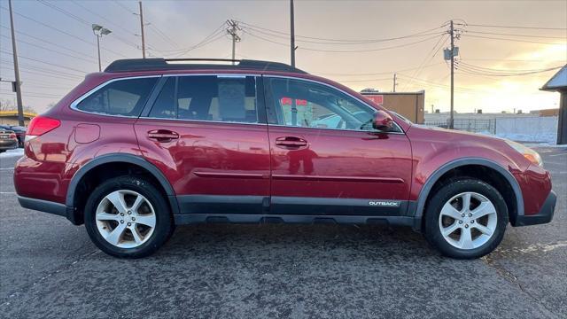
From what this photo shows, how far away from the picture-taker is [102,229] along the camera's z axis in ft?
10.1

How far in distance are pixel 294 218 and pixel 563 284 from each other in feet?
7.44

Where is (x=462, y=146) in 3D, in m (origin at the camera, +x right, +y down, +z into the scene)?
(1.71, -0.12, 3.04)

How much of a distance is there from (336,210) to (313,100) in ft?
3.66

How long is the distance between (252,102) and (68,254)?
241 cm

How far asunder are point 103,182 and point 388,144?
2.76 meters

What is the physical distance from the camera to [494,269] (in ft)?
9.43

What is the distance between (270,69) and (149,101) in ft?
4.06

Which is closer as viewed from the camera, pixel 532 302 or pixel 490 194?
pixel 532 302

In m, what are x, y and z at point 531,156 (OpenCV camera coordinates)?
(2.46, -0.03, 3.16)

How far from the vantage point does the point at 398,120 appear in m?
3.08

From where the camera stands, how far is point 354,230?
385 cm

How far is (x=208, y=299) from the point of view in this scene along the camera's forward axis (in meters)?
2.39

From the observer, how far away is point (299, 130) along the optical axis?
118 inches

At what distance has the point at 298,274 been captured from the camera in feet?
9.08

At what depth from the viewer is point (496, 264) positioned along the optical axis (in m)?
2.98

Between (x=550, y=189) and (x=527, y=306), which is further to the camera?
(x=550, y=189)

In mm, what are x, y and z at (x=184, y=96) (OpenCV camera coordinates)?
(-969, -622, 3119)

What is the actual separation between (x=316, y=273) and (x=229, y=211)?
3.23 feet

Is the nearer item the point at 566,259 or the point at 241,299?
the point at 241,299

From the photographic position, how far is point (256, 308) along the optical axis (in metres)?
2.28
